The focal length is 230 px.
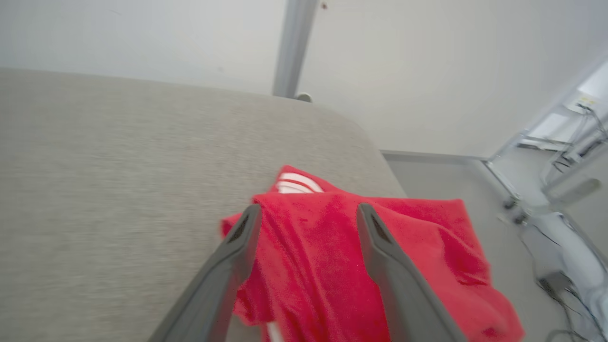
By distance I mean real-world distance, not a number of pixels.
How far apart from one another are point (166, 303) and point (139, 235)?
0.177 ft

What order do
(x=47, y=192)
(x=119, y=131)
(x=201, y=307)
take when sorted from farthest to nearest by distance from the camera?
(x=119, y=131) > (x=47, y=192) > (x=201, y=307)

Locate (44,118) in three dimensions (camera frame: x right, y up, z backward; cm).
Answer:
(-25.2, 5.1, -21.8)

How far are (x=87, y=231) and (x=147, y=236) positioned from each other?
39 millimetres

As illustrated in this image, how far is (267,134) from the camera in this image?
0.289 meters

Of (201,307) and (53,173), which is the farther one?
(53,173)

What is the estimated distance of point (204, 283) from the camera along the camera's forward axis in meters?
0.069

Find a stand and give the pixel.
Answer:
(551, 208)

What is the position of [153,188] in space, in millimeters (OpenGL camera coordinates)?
(-127, -16, -198)

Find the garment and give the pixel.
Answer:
(308, 256)

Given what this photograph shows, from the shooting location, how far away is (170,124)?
10.24 inches

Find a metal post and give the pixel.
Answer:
(292, 48)

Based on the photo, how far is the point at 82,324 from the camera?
0.127 metres

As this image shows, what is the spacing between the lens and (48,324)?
12.3cm

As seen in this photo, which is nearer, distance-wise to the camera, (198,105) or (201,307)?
(201,307)

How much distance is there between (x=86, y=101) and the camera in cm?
25.1

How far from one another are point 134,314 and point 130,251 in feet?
0.138

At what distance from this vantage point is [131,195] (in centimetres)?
18.8

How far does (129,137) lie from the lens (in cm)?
23.2

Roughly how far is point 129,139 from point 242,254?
21.8 centimetres
